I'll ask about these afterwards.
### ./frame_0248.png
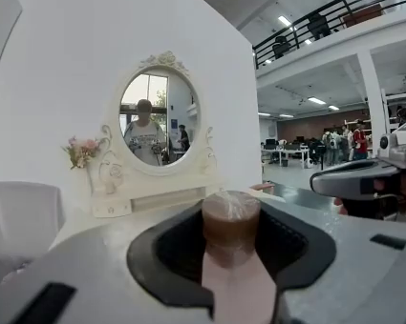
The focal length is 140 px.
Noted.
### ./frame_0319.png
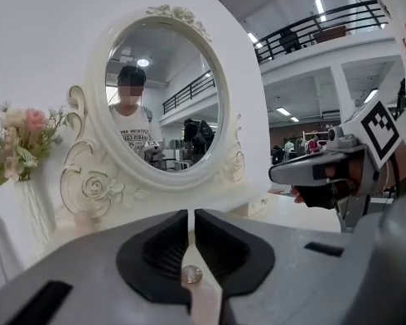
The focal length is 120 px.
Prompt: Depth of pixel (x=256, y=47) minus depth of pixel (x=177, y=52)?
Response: 2.256 metres, approximately.

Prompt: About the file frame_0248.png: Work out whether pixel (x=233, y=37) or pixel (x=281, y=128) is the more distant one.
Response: Pixel (x=281, y=128) is farther.

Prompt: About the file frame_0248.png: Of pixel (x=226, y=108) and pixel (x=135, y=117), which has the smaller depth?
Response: Should be pixel (x=135, y=117).

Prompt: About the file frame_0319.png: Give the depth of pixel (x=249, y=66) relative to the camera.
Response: That's 0.733 metres.

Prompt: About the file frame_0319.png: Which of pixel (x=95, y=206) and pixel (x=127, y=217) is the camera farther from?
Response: Pixel (x=127, y=217) is the farther one.

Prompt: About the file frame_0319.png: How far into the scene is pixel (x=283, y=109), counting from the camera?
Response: It's 4.326 metres away.

